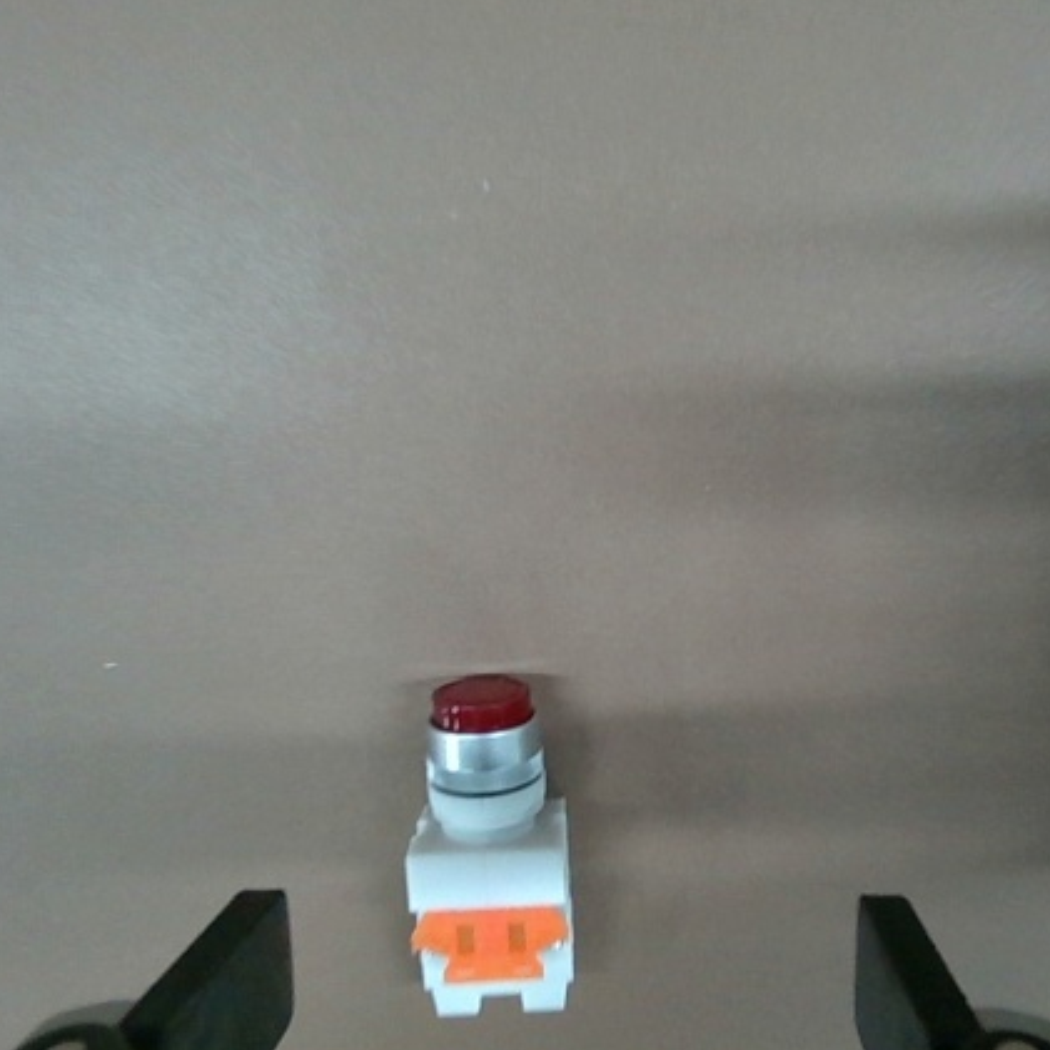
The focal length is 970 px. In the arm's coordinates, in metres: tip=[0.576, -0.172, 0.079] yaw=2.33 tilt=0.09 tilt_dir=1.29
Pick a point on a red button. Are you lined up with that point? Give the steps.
Red button: pixel (490, 849)
Spot straight below the gripper: (577, 767)
Gap right in the image ≈ -0.021 m
Gap up in the image ≈ -0.010 m
Image right, in the arm's axes = (cos(yaw), sin(yaw)) = (cos(2.33), sin(2.33)) = (-0.688, 0.725)
Image up, in the arm's axes = (-sin(yaw), cos(yaw)) = (-0.725, -0.688)
Move = gap right · image right + gap up · image up = -0.021 · (-0.688, 0.725) + (-0.010) · (-0.725, -0.688) = (0.022, -0.008) m
Goal = tip + move = (0.576, -0.172) + (0.022, -0.008) = (0.598, -0.180) m
Distance to move = √(0.022² + (-0.008)²) = 0.023 m
Lined up (within 0.02 m)? 0.023 ≥ 0.02, so no
